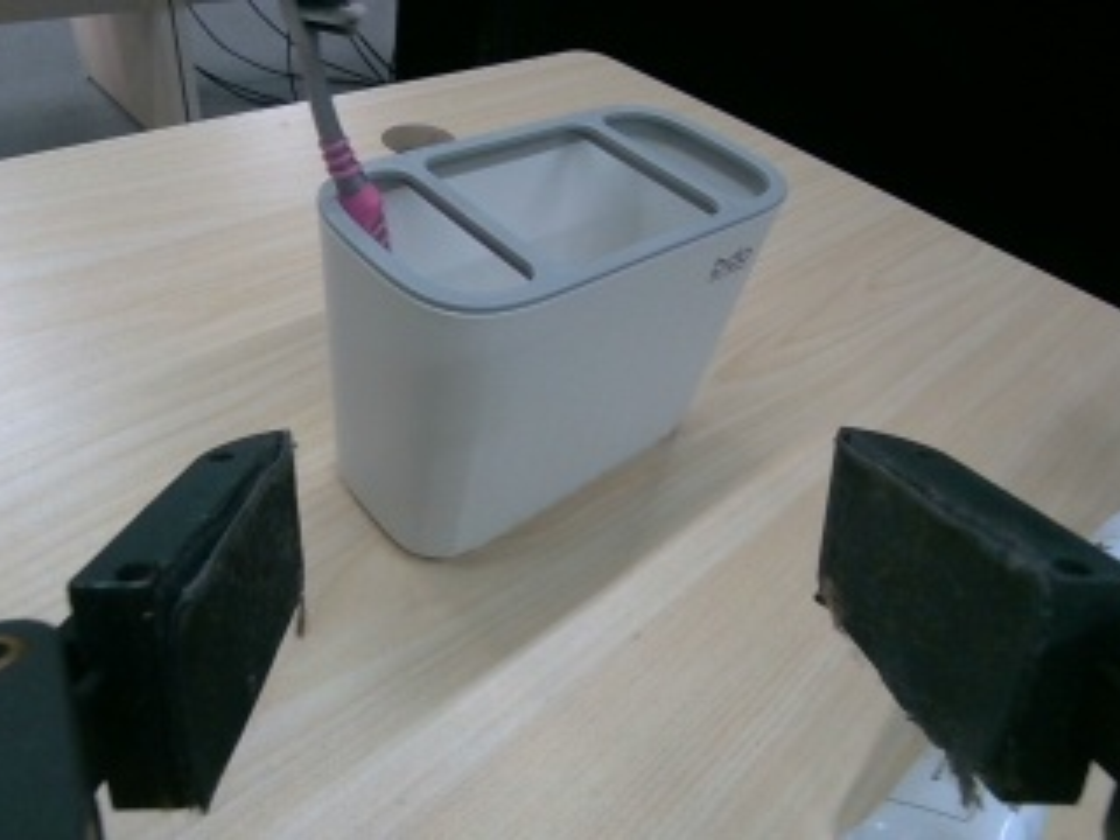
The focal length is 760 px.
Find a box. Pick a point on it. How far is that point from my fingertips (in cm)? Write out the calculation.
Where the fingertips would meet: pixel (573, 463), depth ≈ 11.2 cm
Box: pixel (526, 323), depth ≈ 19.1 cm
Forward = object depth - fingertip depth = 19.1 - 11.2 = 7.9 cm
Right of the fingertips ≈ -0.4 cm
Down from the fingertips ≈ -3.0 cm
Straight-line distance = sqrt(forward^2 + right^2 + down^2) = sqrt(7.9^2 + (-0.4)^2 + (-3.0)^2) = 8.5 cm
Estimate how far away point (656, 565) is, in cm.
27.3
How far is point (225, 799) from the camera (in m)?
0.197
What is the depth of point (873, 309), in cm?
42.5
